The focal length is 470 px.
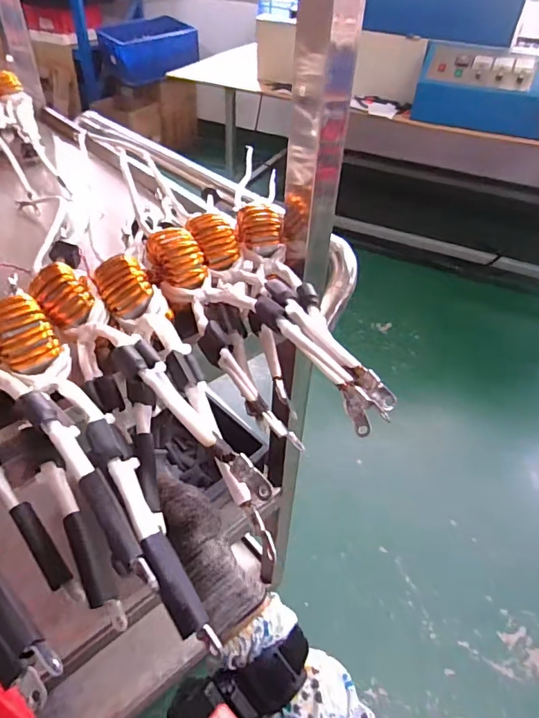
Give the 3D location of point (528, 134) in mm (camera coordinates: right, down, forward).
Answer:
(875, -760, 1581)

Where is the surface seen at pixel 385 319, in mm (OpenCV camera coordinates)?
(527, -181, 2122)

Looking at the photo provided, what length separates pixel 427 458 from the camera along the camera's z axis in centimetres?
146.4

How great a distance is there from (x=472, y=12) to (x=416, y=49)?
0.722ft

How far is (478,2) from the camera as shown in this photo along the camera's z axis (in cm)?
168.8

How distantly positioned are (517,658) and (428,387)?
911mm

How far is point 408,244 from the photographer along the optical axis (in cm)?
244.7

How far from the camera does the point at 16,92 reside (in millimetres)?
815

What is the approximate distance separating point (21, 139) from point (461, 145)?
1.908 metres

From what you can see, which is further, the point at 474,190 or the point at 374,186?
the point at 374,186

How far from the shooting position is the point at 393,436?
1515mm

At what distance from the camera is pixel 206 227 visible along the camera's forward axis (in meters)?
0.470

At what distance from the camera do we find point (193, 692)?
1.006ft

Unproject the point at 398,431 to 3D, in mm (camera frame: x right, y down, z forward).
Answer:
(418, 234, 1511)

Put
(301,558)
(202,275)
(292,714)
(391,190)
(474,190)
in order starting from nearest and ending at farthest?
(292,714), (202,275), (301,558), (474,190), (391,190)

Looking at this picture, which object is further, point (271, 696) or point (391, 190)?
point (391, 190)

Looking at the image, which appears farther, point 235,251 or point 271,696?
point 235,251

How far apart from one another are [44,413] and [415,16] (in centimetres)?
231.1

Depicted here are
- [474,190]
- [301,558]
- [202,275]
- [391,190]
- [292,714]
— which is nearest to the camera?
[292,714]

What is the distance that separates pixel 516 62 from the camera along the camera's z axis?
1566 mm

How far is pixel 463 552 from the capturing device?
129.7 centimetres

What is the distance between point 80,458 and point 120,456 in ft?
0.091

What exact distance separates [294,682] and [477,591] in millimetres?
1123
